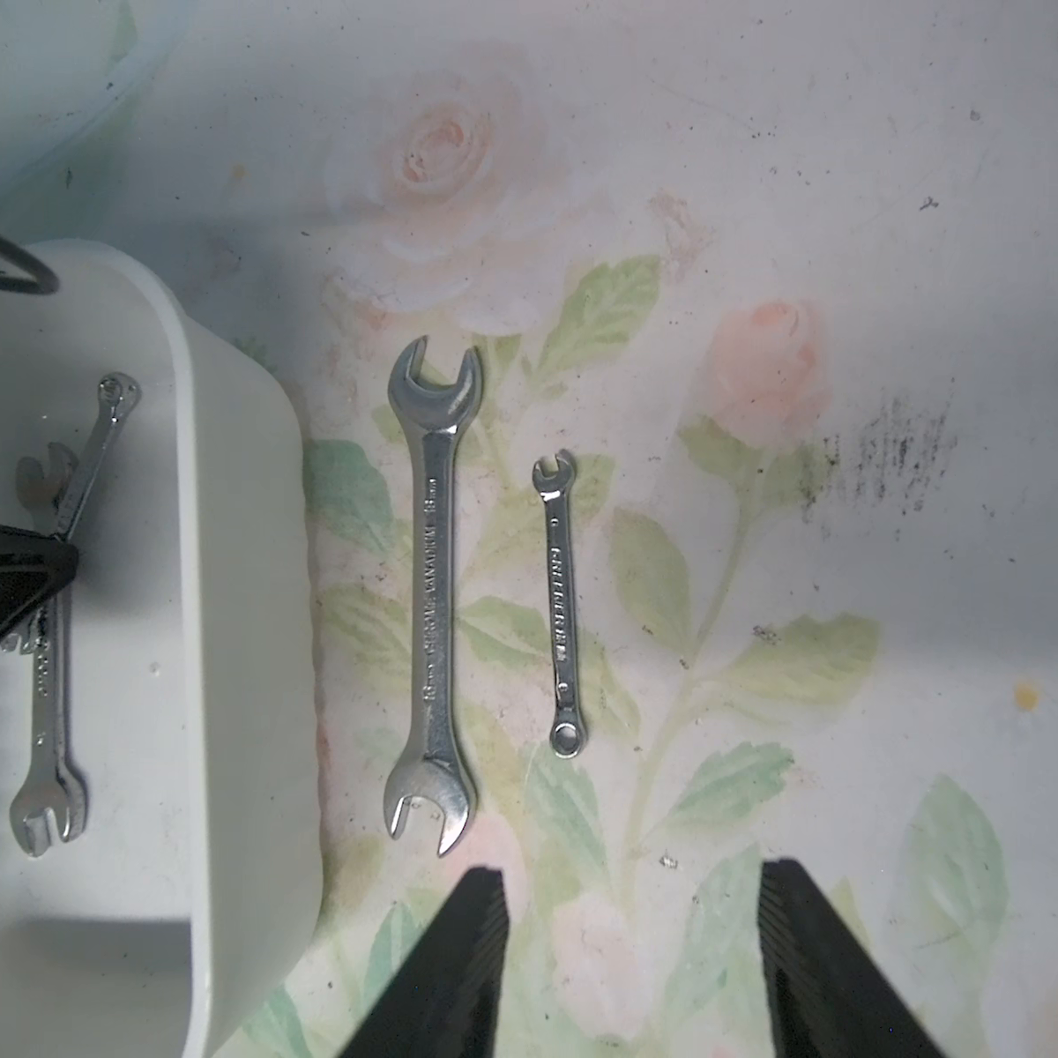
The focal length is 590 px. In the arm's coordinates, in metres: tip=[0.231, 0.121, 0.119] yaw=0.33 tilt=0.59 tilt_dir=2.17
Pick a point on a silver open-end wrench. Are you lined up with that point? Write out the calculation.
Silver open-end wrench: at (47, 809)
Spot straight below the gripper: (672, 736)
Gap right in the image ≈ -0.247 m
Gap up in the image ≈ -0.036 m
Image right, in the arm's axes = (cos(yaw), sin(yaw)) = (cos(0.33), sin(0.33)) = (0.946, 0.324)
Image up, in the arm's axes = (-sin(yaw), cos(yaw)) = (-0.324, 0.946)
Move = gap right × image right + gap up × image up = -0.247 × (0.946, 0.324) + (-0.036) × (-0.324, 0.946) = (-0.222, -0.114) m
New position = tip + move = (0.231, 0.121) + (-0.222, -0.114) = (0.009, 0.007) m
Length of the move = √((-0.222)² + (-0.114)²) = 0.250 m
Lined up (within 0.02 m)? 0.250 ≥ 0.02, so no
